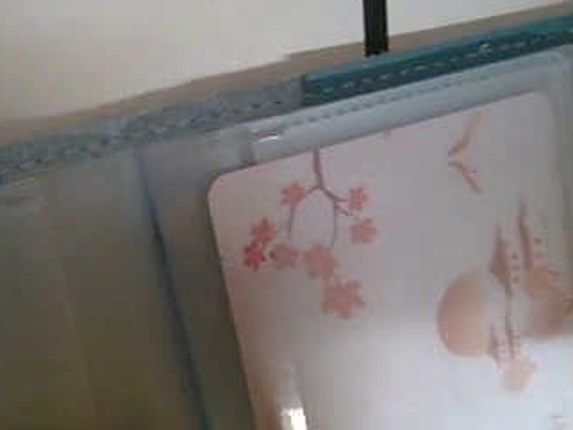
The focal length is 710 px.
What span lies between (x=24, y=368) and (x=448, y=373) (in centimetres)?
6.6

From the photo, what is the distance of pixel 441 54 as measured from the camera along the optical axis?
109 mm

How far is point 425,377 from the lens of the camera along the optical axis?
0.114 meters

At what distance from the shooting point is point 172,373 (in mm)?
97

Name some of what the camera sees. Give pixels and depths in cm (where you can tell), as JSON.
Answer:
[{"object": "pale credit card", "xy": [434, 305], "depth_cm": 11.4}, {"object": "clear sleeve", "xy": [186, 234]}]

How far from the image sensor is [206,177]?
9.6cm

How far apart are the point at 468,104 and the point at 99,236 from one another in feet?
0.197

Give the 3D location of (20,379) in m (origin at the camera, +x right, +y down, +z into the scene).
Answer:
(-0.035, 0.021, 0.089)

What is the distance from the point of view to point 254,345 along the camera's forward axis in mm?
102

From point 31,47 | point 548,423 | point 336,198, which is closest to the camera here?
point 31,47

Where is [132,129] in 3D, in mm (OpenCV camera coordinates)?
(-20, -11, 91)

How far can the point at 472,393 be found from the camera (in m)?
0.119

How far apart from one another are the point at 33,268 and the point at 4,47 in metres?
0.028

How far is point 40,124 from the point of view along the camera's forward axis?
86mm

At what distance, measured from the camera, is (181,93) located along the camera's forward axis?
9.3 centimetres

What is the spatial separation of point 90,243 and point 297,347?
34mm

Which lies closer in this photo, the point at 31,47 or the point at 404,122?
the point at 31,47

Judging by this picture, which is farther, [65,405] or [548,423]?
[548,423]
